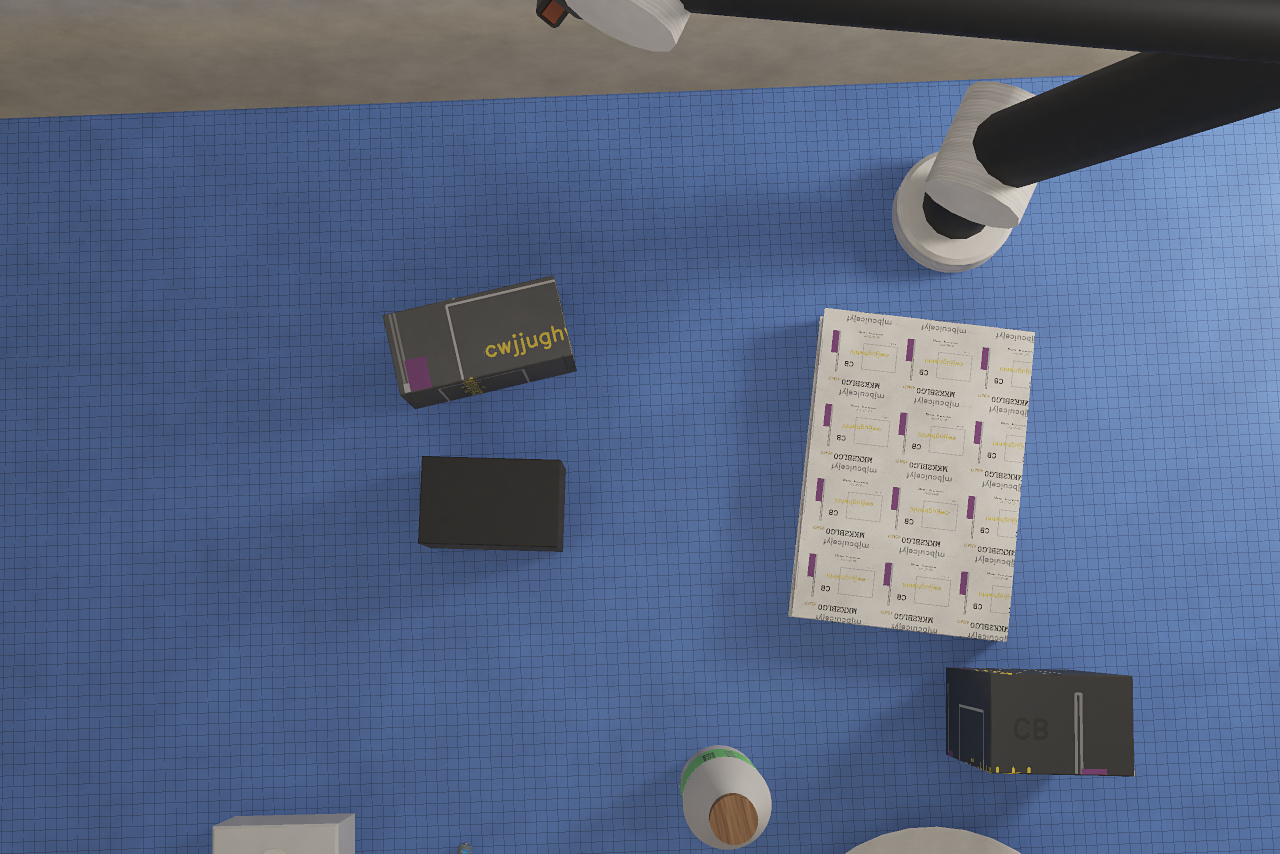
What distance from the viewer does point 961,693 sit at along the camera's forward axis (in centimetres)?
118.7

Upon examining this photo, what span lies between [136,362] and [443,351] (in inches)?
10.39

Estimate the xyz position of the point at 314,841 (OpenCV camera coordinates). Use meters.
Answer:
(-0.233, 0.297, 1.173)

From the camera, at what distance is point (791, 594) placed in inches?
49.60

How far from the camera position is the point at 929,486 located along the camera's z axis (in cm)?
123.6

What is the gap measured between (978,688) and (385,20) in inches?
27.83

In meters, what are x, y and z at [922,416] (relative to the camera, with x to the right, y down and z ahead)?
(0.215, -0.008, 1.242)

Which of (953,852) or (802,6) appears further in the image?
(953,852)

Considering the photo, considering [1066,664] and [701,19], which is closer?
[1066,664]

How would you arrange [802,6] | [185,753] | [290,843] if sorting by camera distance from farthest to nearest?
[185,753]
[290,843]
[802,6]

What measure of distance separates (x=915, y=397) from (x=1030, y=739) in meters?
0.284

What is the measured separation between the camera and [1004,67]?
150.8cm

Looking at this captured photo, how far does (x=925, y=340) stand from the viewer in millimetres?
1249

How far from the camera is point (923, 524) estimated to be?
123.2cm

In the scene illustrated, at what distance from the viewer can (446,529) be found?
119.8 centimetres

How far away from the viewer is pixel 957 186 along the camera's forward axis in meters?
1.103

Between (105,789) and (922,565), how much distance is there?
0.643 metres
